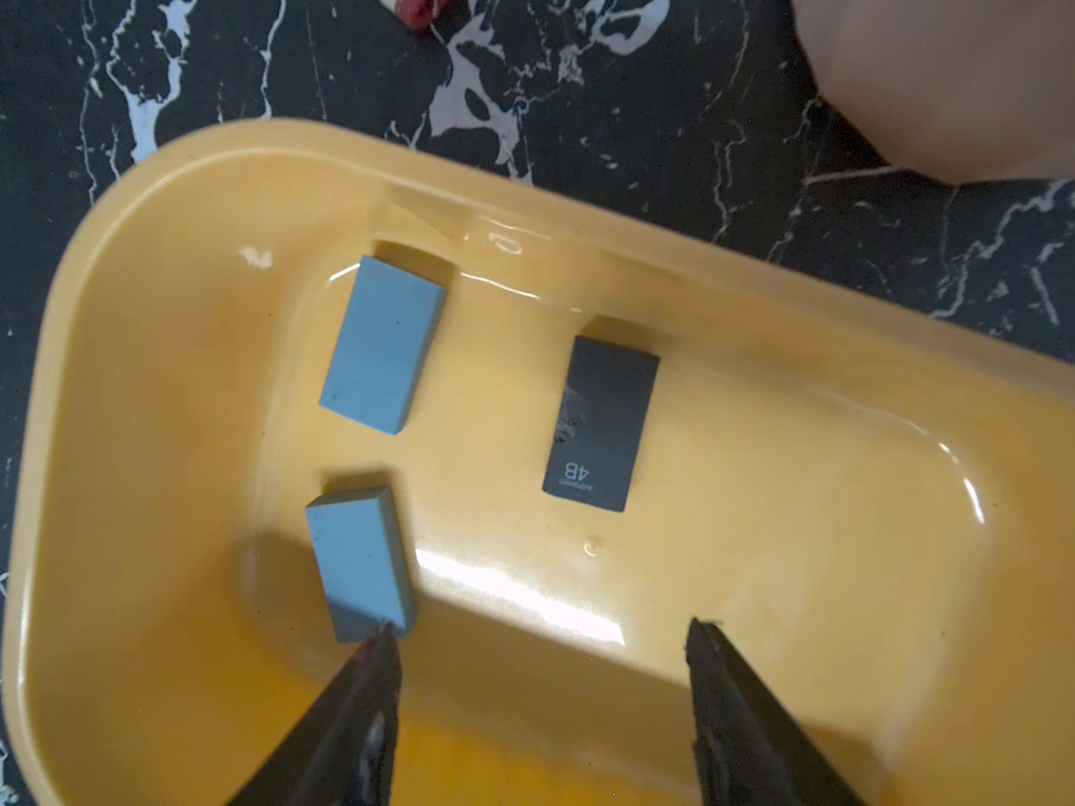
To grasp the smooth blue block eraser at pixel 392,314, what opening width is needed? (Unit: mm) 25
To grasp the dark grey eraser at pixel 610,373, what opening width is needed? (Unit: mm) 24
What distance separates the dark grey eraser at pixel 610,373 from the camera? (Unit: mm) 141
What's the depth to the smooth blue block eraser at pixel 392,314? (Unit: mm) 141
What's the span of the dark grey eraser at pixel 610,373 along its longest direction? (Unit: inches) 1.7
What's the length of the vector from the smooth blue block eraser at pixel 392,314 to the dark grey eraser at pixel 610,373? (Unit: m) 0.063
